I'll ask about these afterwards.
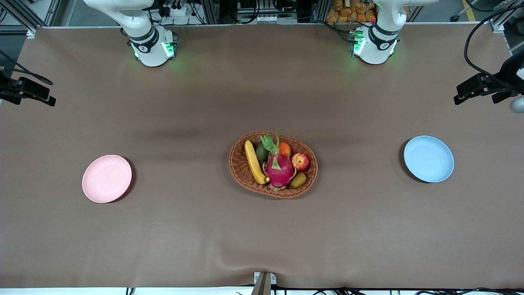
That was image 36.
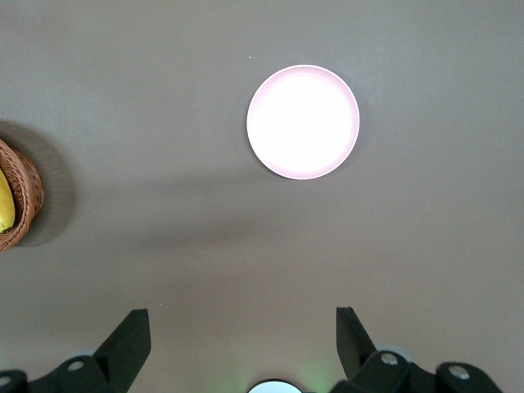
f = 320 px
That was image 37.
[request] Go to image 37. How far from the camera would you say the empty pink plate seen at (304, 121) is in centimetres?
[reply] 57 cm
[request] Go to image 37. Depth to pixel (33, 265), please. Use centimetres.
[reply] 67 cm
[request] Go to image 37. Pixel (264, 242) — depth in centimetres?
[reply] 63 cm
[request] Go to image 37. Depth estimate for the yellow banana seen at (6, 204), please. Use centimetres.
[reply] 58 cm
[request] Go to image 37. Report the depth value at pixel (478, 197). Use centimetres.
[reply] 59 cm
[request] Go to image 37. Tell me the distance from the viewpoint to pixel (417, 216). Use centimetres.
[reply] 61 cm
